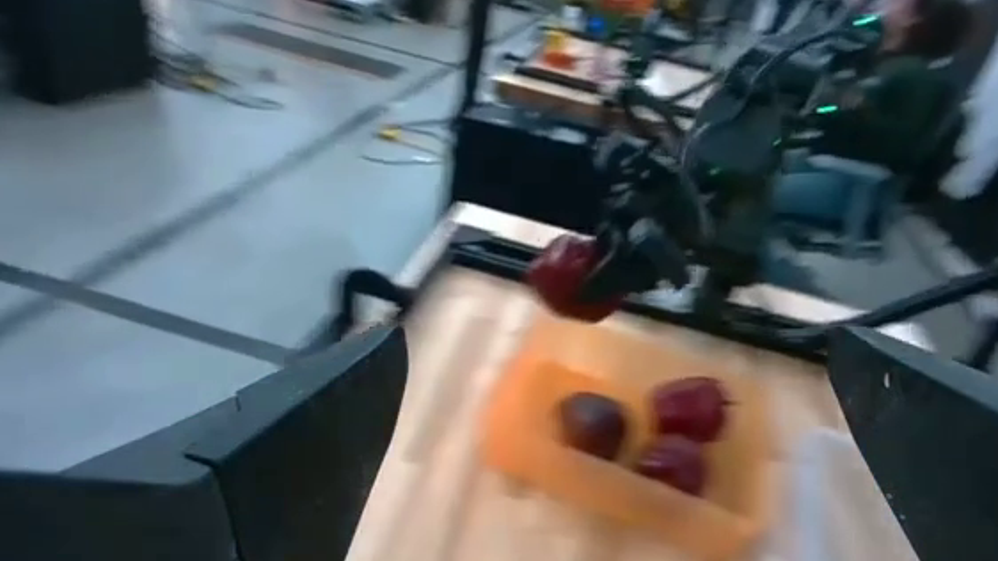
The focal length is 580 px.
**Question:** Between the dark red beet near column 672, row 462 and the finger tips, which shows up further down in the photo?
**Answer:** The dark red beet near column 672, row 462.

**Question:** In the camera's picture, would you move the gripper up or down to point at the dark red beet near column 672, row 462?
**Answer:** Down.

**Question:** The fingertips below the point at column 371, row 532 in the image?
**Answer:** No.

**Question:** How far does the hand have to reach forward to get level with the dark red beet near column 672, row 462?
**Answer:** 0.306 meters.

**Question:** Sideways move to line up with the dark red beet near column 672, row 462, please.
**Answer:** Right 0.075 meters.

